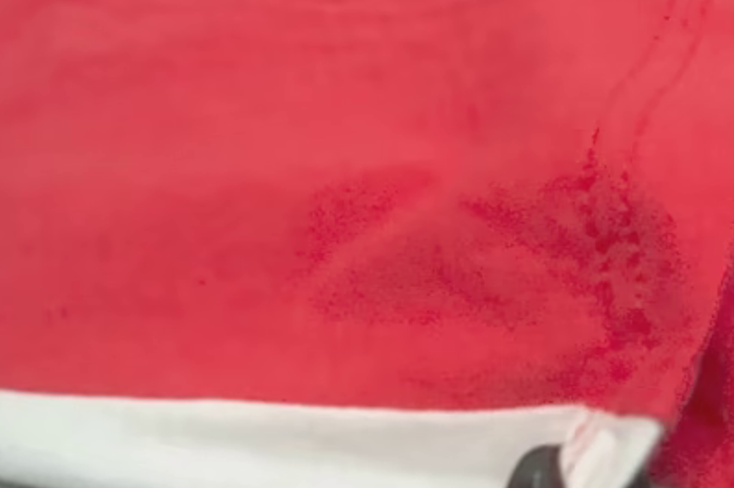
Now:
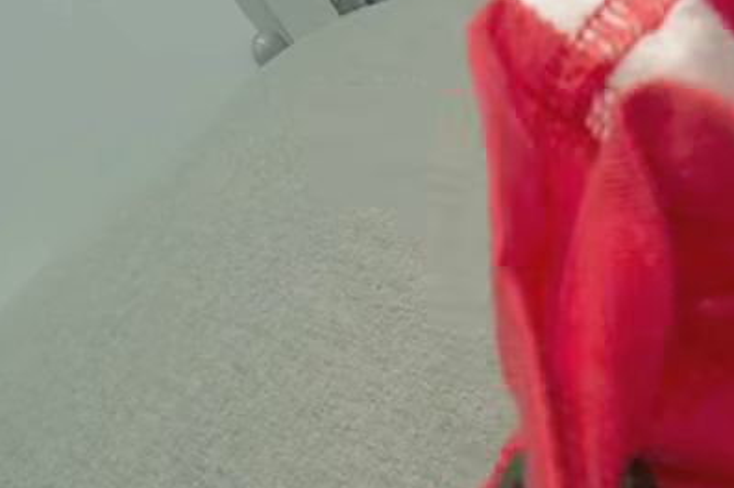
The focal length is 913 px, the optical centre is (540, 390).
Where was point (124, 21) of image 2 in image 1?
out of view
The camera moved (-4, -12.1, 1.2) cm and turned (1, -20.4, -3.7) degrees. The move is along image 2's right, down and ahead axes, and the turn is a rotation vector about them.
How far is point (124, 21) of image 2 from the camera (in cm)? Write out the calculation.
In image 1: out of view, so can't triangulate
Estimated depth ≈ 84.8 cm
